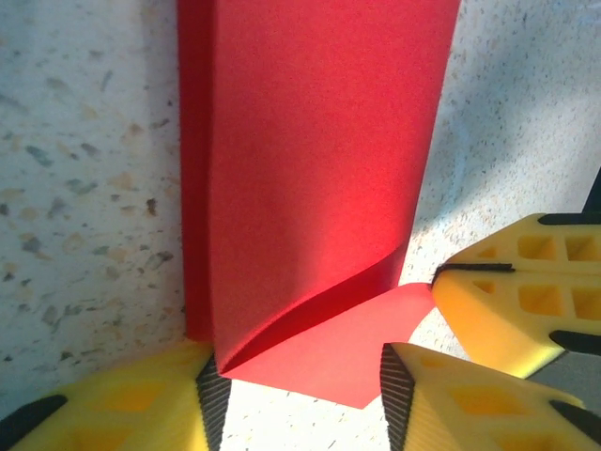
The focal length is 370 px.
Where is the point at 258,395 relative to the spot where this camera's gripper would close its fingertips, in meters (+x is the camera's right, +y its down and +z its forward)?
(-0.015, 0.021, 0.026)

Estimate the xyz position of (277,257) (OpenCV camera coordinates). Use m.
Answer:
(-0.006, 0.009, 0.096)

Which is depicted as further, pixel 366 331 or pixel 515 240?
pixel 366 331

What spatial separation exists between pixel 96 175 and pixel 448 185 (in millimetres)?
141

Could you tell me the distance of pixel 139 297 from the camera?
7.6cm

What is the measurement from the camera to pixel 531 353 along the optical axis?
0.10 m

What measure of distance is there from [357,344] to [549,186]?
0.827 feet

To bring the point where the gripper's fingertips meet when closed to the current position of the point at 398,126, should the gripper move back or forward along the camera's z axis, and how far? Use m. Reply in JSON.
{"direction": "forward", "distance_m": 0.021}

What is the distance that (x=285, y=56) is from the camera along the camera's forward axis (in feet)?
0.25

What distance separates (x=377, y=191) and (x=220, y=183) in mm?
59

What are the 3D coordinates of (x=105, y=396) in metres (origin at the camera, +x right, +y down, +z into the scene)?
(-0.035, 0.031, 0.065)

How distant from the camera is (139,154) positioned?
6.6cm

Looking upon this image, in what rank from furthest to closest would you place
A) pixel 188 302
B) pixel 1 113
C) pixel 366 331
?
pixel 366 331 → pixel 188 302 → pixel 1 113

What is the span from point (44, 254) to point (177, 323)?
0.03 metres

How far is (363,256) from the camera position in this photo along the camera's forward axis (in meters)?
0.13

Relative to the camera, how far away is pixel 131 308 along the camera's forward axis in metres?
0.08

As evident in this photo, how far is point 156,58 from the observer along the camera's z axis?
0.06 meters

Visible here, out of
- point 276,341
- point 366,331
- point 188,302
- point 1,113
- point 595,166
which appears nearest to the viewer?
point 1,113

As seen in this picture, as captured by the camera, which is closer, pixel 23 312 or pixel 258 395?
pixel 23 312

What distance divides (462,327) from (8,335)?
0.395ft

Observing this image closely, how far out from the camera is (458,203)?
177 millimetres

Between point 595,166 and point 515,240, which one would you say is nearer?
point 515,240

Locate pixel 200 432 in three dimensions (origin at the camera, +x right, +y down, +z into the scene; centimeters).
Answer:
(-2.1, 4.4, 7.7)

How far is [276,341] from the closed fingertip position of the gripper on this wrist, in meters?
0.02

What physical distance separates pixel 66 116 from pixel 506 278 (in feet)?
0.40

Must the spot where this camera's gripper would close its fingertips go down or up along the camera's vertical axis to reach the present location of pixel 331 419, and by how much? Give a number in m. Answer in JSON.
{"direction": "down", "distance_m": 0.054}

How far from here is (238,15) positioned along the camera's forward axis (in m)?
0.07
